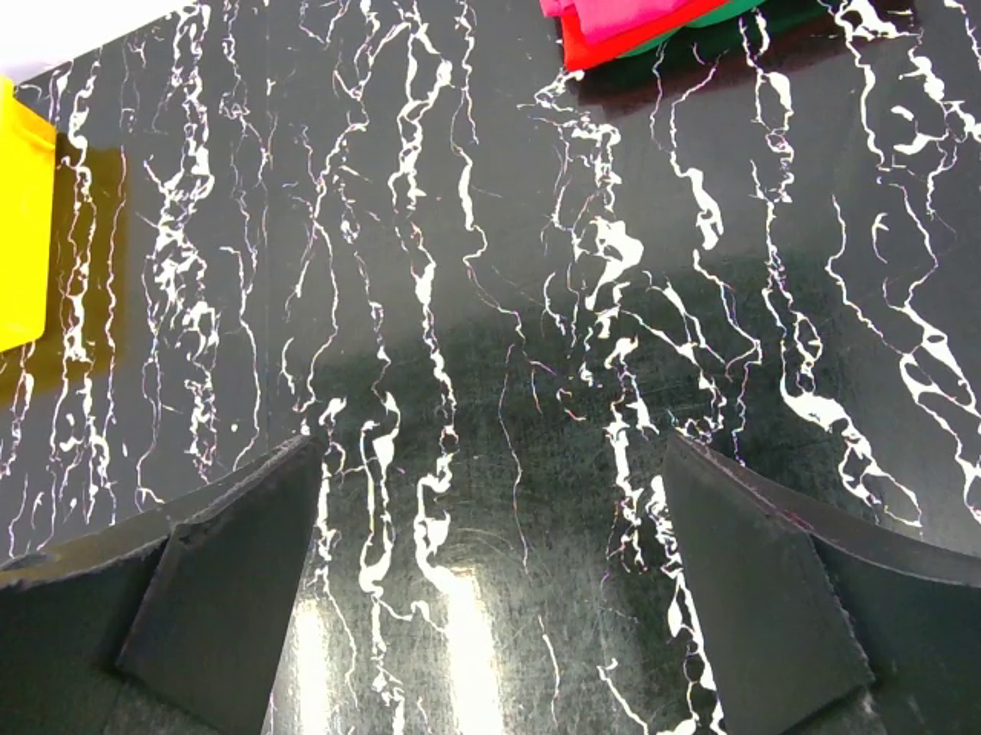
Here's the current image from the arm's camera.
What is the current distance between the fingertips and the cloth at pixel (584,54), in cm?
30.8
